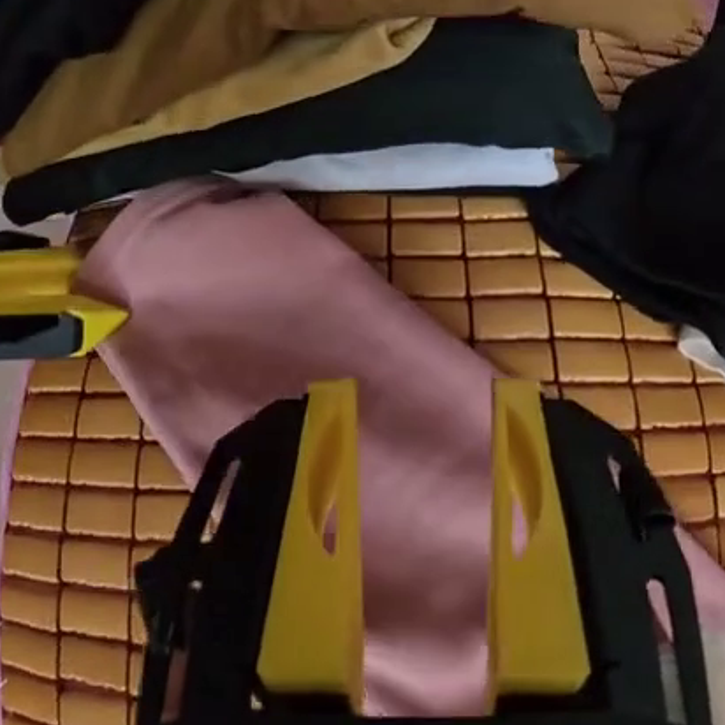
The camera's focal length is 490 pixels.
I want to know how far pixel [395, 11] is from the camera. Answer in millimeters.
121 millimeters.
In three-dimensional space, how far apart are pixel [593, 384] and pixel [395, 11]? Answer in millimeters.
182 millimeters.
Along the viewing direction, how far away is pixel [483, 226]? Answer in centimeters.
25.4 centimeters.
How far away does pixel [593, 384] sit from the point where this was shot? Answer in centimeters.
22.0 centimeters.
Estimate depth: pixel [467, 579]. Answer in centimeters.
18.3 centimeters.
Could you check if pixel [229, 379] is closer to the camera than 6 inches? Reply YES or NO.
NO.
